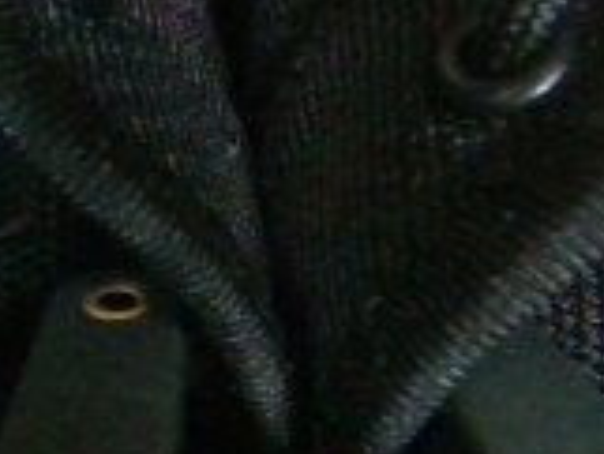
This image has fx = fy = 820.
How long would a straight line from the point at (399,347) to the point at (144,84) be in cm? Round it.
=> around 4 centimeters
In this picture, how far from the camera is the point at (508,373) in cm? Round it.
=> around 7 centimeters
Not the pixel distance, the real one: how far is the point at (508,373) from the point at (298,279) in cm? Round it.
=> around 2 centimeters
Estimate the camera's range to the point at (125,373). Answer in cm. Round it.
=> around 7 centimeters
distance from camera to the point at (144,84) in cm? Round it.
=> around 8 centimeters
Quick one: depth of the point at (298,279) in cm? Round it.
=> around 8 centimeters
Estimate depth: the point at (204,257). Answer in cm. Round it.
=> around 8 centimeters
